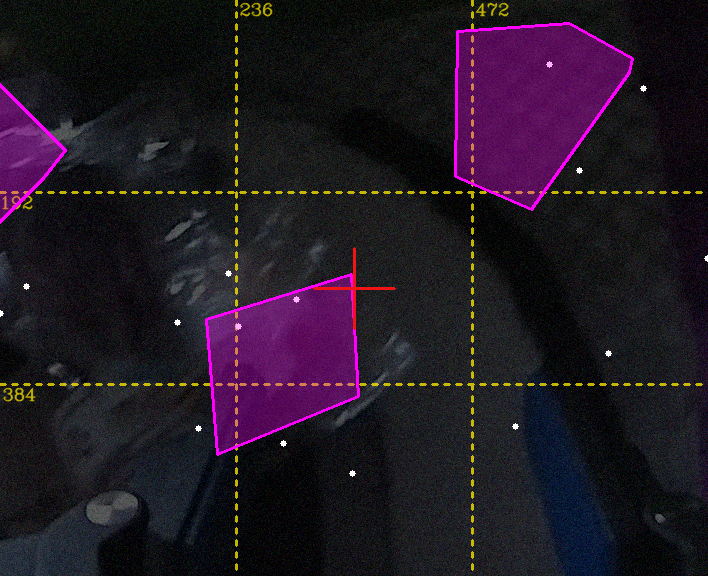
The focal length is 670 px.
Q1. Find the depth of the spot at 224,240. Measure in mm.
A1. Looks like 156 millimetres.

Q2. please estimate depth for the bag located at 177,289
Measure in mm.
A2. The depth is 147 millimetres.

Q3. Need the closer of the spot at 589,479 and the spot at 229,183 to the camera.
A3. The spot at 589,479.

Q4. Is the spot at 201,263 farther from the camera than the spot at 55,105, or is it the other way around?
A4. I think the spot at 55,105.

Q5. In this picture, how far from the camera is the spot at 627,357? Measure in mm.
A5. Depth: 127 millimetres.

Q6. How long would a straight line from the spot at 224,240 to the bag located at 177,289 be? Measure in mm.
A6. Straight line: 17 millimetres.

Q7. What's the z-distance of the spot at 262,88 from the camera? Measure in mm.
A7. Close to 186 millimetres.

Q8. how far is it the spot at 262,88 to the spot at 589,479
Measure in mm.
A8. I get 145 millimetres.

